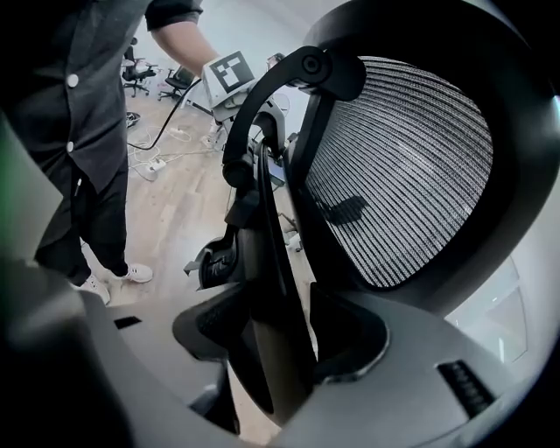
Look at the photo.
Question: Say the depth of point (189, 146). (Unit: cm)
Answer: That's 130 cm.

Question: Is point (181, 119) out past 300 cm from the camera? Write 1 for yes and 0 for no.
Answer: 0

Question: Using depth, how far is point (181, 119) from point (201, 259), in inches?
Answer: Roughly 93 in.

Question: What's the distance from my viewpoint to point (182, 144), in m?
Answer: Roughly 1.23 m from the viewpoint.

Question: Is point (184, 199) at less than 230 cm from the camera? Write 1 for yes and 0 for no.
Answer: 1

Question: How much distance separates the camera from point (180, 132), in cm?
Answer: Estimated at 129 cm.

